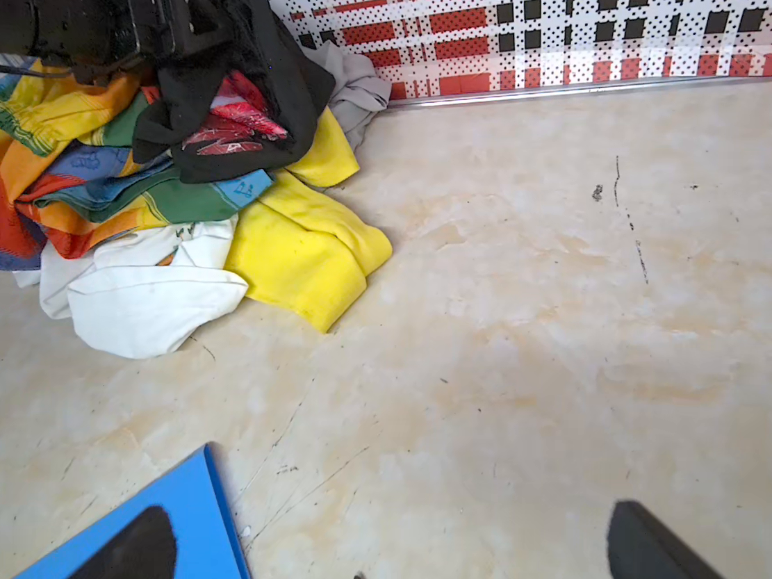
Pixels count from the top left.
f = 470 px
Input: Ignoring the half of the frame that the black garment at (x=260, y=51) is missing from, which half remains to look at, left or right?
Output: left
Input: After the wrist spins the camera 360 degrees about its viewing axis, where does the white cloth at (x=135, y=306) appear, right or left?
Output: left
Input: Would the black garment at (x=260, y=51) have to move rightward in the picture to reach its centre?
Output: yes
